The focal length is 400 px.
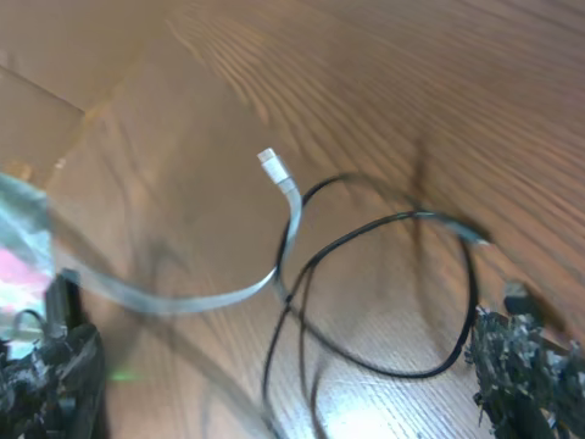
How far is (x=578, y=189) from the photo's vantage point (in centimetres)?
24.9

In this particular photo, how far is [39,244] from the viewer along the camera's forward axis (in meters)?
0.97

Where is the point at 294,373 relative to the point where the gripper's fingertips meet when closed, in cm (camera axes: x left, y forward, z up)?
(-0.5, 22.7, -9.1)

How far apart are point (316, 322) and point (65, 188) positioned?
689 mm

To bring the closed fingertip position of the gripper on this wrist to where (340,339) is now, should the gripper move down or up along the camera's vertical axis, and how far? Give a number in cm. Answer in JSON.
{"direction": "down", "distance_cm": 5.9}

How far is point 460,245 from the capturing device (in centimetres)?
27.9

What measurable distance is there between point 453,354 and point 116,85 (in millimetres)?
819

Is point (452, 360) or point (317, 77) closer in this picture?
point (452, 360)

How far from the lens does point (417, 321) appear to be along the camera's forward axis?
27.9 centimetres

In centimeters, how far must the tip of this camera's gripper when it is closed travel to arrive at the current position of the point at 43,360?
4.9

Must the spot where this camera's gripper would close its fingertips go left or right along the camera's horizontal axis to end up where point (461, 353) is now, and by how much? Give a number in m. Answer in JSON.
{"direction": "right", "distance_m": 0.111}

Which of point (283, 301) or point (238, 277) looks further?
point (238, 277)

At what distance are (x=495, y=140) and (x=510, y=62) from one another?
0.07 meters

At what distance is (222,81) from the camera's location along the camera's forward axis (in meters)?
0.56

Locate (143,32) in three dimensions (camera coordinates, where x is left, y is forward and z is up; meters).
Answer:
(0.309, 0.800, 0.387)

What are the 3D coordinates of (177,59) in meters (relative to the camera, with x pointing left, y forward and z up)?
(0.200, 0.676, 0.278)

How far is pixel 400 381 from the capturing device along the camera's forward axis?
0.27 meters

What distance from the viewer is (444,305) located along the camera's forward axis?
0.892 feet

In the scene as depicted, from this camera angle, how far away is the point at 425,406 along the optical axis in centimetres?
25.6

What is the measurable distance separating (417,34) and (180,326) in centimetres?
37.7

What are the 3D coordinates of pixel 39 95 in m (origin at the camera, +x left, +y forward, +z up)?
(0.515, 0.778, 0.252)

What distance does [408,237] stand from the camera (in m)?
0.30

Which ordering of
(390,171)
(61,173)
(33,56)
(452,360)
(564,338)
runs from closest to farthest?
(564,338) → (452,360) → (390,171) → (33,56) → (61,173)

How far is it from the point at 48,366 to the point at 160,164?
542 millimetres

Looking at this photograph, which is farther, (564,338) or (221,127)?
(221,127)

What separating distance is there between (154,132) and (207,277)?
1.036 ft

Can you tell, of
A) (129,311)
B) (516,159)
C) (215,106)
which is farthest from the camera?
(215,106)
